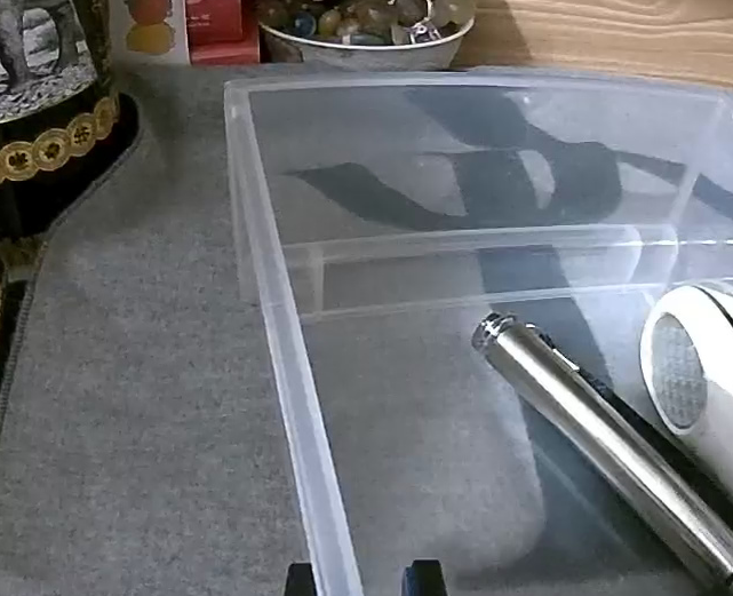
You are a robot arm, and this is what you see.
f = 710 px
Seen from the camera, the spot at (x=253, y=482) lies at a depth of seven inches.
The distance from the camera to the spot at (x=579, y=271) is ten inches.
Looking through the camera, the spot at (x=53, y=97) is about eight inches away.
